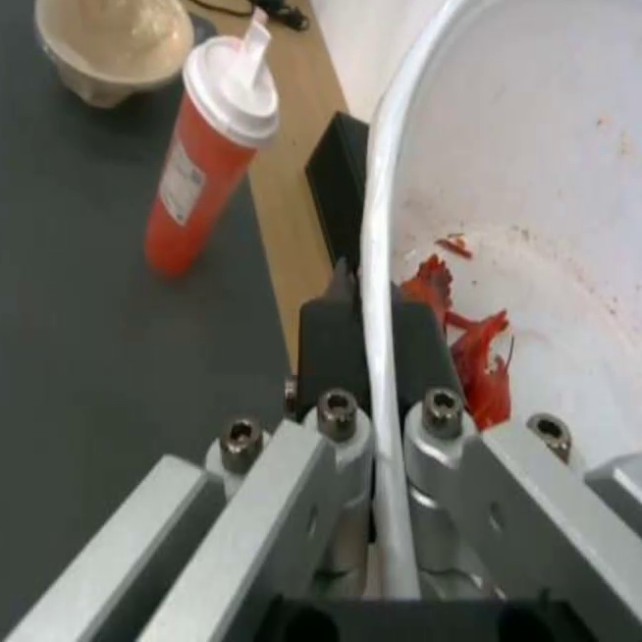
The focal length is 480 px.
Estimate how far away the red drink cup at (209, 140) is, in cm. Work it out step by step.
Real span ≈ 7.8 cm
Endpoints: (173, 132), (256, 151)
Span in the image = √((256 − 173)² + (151 − 132)²) = 85 px
Distance from the camera = focal length × real span ÷ span in the image = 480 × 7.8 ÷ 85 = 44.0 cm
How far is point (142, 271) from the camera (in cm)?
50.7
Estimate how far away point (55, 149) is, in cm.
51.5
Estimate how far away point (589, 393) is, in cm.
20.4
